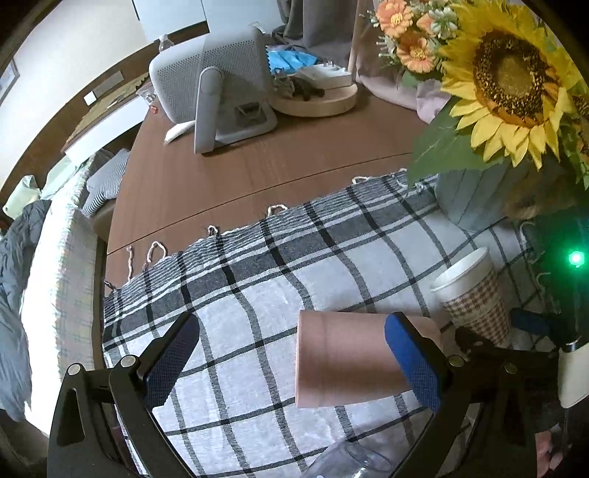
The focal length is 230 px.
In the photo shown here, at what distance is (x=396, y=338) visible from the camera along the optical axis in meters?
0.092

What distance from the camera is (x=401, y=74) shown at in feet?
1.119

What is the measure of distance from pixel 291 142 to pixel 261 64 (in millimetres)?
131

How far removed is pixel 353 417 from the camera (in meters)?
0.152

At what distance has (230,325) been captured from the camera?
7.88 inches

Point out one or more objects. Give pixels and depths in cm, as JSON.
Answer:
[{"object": "pink cup", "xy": [342, 362], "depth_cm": 11.8}]

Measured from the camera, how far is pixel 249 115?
13.80 inches

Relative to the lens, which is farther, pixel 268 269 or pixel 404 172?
pixel 404 172

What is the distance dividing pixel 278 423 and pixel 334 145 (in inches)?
13.75

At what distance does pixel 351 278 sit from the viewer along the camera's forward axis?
20.9 centimetres

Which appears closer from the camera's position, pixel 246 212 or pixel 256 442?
pixel 256 442

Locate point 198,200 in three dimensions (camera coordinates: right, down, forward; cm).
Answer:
(-12.4, -6.5, 28.1)

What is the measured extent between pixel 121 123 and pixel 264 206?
45.18 inches

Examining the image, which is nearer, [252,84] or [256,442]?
[256,442]

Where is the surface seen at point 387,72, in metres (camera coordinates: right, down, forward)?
(0.212, -0.393, 0.354)

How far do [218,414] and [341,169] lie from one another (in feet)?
1.036

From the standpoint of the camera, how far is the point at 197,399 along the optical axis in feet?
0.553

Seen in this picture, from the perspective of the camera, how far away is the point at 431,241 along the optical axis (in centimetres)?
21.8
